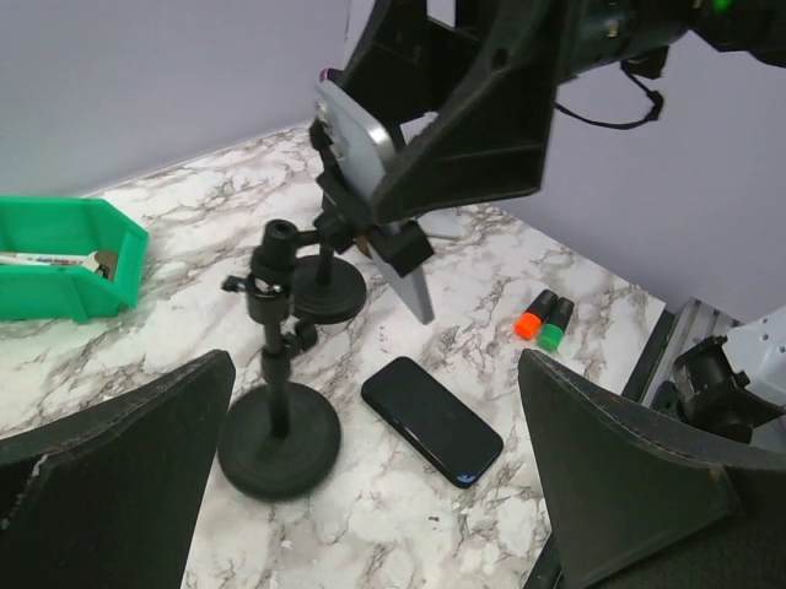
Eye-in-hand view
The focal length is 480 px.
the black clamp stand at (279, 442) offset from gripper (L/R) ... Left by 3.9 in.
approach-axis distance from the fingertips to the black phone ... 6.0 in.
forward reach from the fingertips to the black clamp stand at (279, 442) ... 3.8 in.
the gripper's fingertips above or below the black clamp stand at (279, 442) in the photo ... Above.
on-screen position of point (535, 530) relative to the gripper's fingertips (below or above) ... Below.
